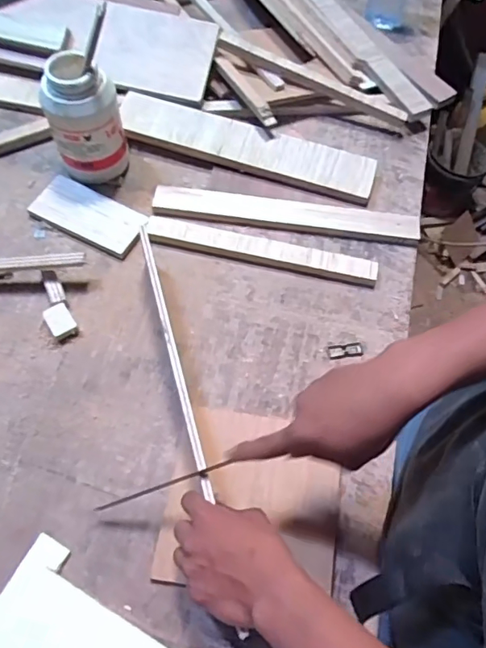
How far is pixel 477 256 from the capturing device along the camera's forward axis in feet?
5.438

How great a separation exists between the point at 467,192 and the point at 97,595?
5.175 feet

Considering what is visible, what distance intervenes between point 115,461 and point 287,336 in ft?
0.853

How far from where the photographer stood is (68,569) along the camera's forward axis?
1.664 ft

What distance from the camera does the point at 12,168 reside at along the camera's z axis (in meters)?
0.761

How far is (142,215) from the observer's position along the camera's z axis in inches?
27.92

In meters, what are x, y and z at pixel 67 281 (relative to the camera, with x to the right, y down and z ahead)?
(-0.238, -0.057, 0.670)

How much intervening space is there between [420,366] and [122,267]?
17.70 inches

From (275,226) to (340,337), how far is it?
7.52 inches

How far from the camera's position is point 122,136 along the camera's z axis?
0.714 metres

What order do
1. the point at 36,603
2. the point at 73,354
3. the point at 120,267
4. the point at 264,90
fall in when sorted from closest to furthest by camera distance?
the point at 36,603
the point at 73,354
the point at 120,267
the point at 264,90

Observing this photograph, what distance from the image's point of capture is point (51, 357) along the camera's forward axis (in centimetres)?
61.7

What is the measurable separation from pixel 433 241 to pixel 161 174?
1.172 metres

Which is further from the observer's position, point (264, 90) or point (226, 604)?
point (264, 90)

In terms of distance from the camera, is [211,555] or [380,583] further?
[211,555]

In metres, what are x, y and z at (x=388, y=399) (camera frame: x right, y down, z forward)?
(0.107, 0.056, 0.366)

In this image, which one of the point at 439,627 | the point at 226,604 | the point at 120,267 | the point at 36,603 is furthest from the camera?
the point at 120,267

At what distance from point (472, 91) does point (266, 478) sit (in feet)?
4.986

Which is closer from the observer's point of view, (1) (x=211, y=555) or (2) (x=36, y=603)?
(1) (x=211, y=555)

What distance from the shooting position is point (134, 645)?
1.572 feet

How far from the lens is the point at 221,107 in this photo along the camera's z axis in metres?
0.814

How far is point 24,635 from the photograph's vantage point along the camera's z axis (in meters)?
0.478

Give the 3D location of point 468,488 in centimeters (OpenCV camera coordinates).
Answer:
(16.3, 11.9, 35.8)
